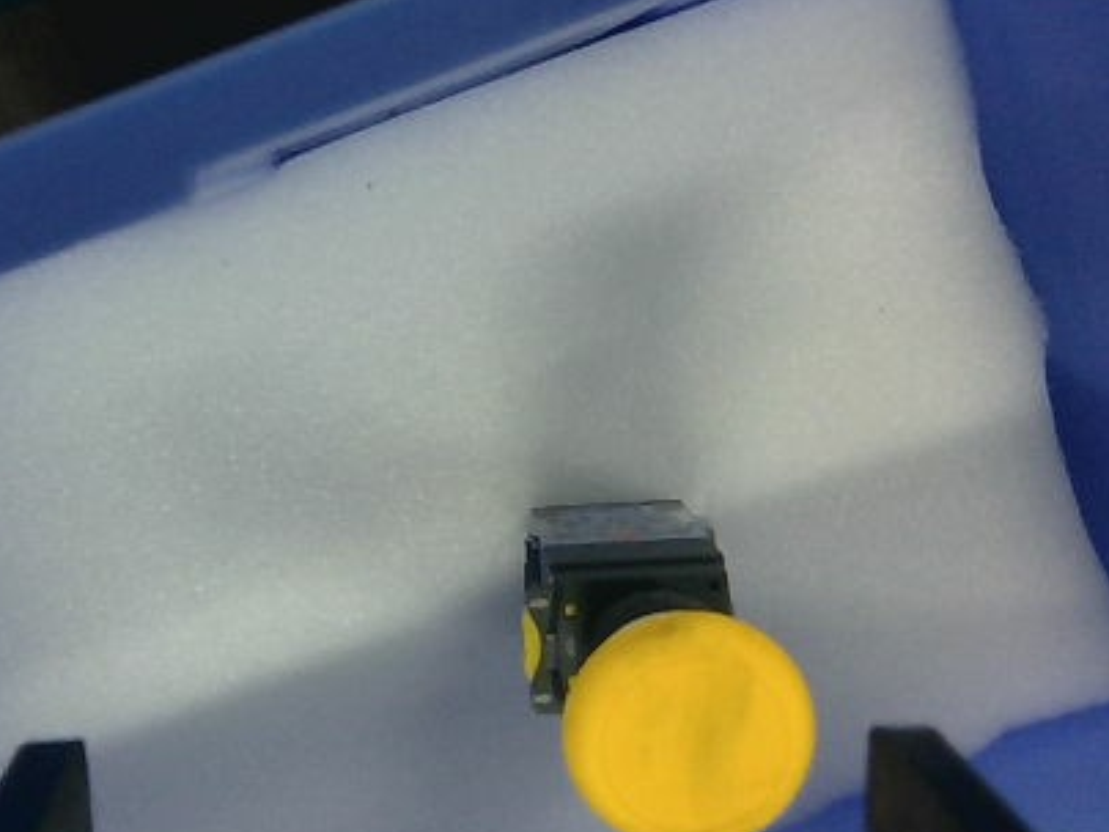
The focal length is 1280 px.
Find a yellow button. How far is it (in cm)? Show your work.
Location: (690, 715)
Edges: (564, 731), (813, 731)
Size in the image = 813 - 564 = 249 px
Real size ≈ 3.8 cm
Depth = focal length × real size / size in the image = 1280 × 3.8 / 249 = 19.5 cm
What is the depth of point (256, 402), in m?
0.263
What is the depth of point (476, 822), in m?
0.277
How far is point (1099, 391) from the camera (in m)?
0.256
